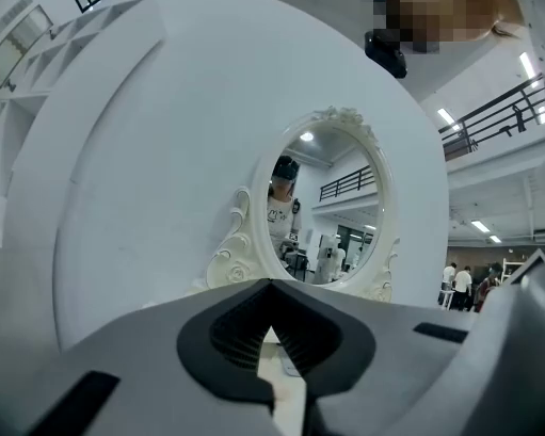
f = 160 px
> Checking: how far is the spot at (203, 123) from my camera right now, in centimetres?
47.2 cm
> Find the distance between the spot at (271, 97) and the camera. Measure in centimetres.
51.3 cm
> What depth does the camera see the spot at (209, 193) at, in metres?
0.471 m
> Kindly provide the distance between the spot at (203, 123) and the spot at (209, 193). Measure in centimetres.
25.4 cm
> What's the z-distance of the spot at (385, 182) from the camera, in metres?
0.549 m
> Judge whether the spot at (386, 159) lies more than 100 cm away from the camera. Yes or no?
no
